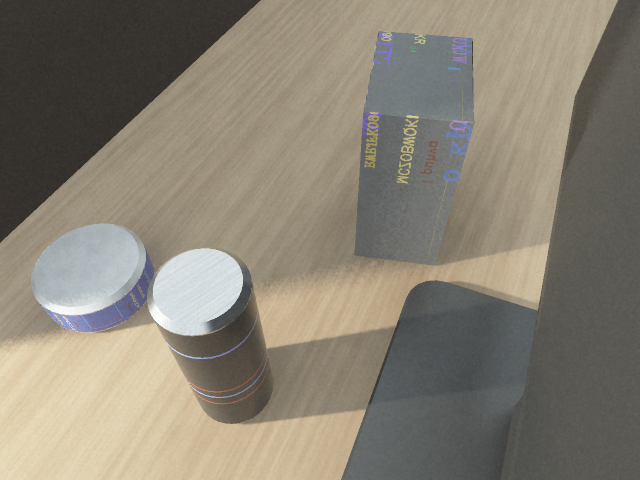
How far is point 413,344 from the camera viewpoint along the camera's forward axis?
372mm

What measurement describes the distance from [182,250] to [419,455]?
24.9 centimetres

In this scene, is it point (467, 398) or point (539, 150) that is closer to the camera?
point (467, 398)

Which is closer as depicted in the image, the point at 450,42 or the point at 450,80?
the point at 450,80

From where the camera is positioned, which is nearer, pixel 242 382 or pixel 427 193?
pixel 242 382

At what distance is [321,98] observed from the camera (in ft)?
1.863

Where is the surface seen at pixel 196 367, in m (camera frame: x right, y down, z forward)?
(-0.066, 0.068, 0.276)

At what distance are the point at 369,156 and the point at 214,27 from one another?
0.674 metres

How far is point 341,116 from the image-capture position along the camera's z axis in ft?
1.799

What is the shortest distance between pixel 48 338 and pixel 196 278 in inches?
7.92

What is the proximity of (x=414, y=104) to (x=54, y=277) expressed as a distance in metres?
0.286

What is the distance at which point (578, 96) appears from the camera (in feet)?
1.361

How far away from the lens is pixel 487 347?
370 mm

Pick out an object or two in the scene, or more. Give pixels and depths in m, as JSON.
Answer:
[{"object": "can", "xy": [93, 277], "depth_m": 0.383}]

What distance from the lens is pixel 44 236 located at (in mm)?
453

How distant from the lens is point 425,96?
0.325m

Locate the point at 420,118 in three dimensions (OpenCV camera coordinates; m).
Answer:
(0.061, -0.074, 0.313)

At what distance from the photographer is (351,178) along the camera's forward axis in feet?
1.611
